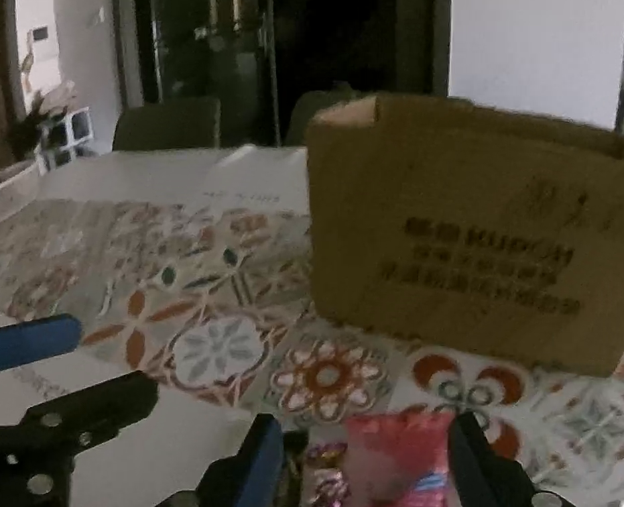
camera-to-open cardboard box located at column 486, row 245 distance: 225 mm.
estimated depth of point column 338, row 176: 248 mm.
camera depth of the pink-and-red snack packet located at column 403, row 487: 162 mm.
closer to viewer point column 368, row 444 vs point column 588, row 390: Point column 368, row 444.
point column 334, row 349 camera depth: 287 mm.
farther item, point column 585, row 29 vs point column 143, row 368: Point column 585, row 29.
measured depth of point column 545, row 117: 292 mm.
